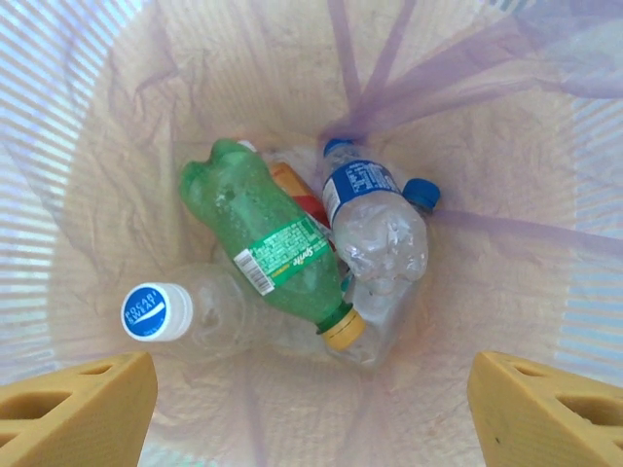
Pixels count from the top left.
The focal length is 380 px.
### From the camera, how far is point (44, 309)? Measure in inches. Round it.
Approximately 6 inches

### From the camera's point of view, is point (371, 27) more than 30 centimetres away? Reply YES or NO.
NO

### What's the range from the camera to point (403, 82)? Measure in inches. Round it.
Approximately 10 inches

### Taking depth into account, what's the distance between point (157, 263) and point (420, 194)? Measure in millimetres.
Approximately 217 millimetres

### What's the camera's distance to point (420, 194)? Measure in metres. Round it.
Approximately 0.33 metres

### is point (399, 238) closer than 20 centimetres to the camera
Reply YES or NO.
NO

